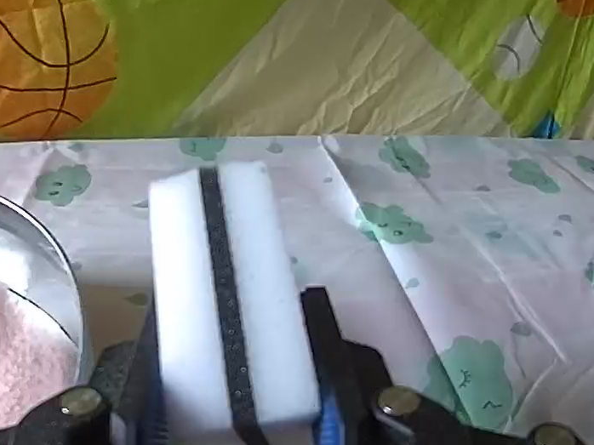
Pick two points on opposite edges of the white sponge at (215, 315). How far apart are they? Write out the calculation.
Actual span ≈ 2.7 cm
Endpoints: (158, 325), (300, 302)
Apparent span = √((300 − 158)² + (325 − 302)²) = 144 px
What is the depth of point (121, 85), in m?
0.431
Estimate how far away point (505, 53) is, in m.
0.466
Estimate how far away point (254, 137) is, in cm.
47.0
